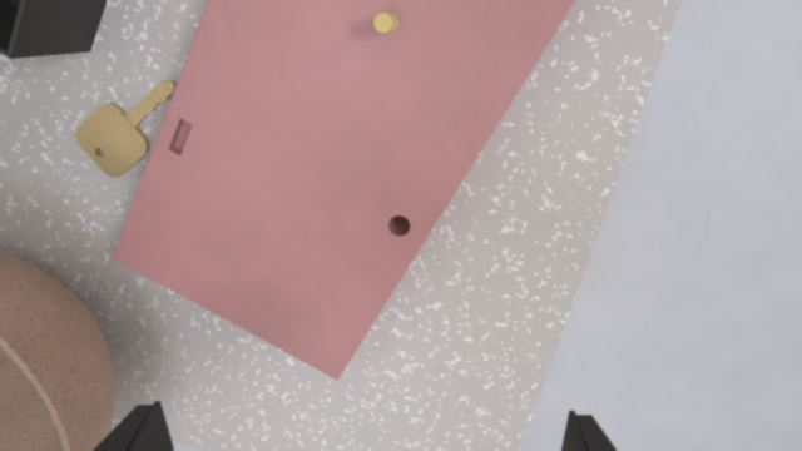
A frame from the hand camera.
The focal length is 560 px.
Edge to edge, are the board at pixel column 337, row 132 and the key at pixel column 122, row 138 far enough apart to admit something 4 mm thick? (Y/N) Y
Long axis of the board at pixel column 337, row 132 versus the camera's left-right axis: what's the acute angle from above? 61°
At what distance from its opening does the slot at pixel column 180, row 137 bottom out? 4 mm
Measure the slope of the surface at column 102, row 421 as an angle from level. 76°
